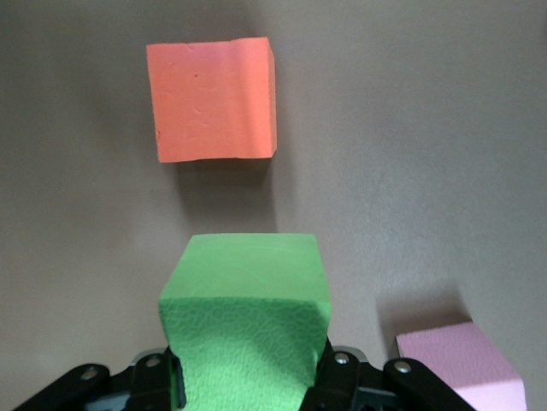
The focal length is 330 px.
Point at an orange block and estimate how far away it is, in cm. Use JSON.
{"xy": [214, 89], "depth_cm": 16.7}
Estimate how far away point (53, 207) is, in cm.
25.5
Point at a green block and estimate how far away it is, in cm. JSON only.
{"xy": [245, 301], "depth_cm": 10.8}
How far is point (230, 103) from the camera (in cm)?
16.8
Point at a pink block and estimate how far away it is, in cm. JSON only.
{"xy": [458, 353], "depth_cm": 22.5}
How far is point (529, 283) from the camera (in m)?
0.243
